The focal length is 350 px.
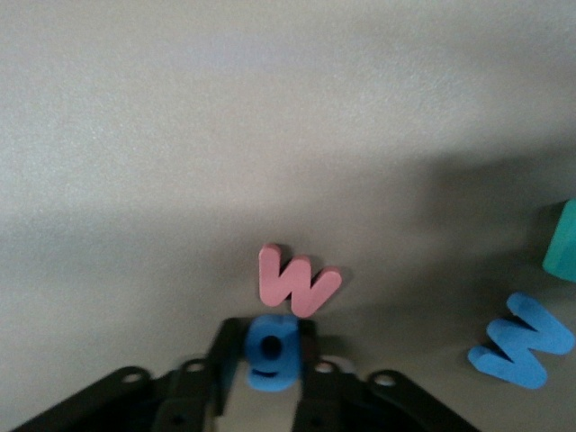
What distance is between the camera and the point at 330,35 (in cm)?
13.7

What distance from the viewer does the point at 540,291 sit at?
0.154 m

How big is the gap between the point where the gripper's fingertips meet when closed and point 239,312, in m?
0.025

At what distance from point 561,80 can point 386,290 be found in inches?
4.36

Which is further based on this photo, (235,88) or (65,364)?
(65,364)

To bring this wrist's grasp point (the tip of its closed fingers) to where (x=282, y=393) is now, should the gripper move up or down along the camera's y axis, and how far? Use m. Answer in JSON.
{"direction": "down", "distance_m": 0.019}

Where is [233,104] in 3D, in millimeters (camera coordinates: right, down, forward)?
(-23, -47, 142)

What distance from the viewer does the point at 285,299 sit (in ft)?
0.502

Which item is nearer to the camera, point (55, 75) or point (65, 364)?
point (55, 75)

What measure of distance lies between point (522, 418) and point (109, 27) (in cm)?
25.1

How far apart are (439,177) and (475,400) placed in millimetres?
107

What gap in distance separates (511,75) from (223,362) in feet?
0.520

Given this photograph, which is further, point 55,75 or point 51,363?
point 51,363

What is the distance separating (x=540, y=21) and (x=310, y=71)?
9.2 centimetres

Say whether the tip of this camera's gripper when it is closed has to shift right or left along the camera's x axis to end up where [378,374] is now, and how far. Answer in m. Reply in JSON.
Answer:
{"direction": "right", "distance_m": 0.039}

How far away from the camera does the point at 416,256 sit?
0.151 metres

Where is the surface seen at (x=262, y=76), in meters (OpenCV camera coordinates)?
(-0.011, -0.058, 0.140)

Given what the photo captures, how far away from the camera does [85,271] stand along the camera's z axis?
0.154m

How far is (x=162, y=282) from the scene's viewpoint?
0.154 metres

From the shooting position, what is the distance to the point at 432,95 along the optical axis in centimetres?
14.1

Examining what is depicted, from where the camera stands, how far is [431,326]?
0.157m

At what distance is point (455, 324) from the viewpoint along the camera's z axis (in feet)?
0.513

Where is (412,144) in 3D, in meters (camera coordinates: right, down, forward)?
(0.050, -0.031, 0.144)

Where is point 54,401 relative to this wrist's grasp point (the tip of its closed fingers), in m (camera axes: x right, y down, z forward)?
(-0.102, 0.024, 0.001)

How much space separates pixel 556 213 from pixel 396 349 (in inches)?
3.58
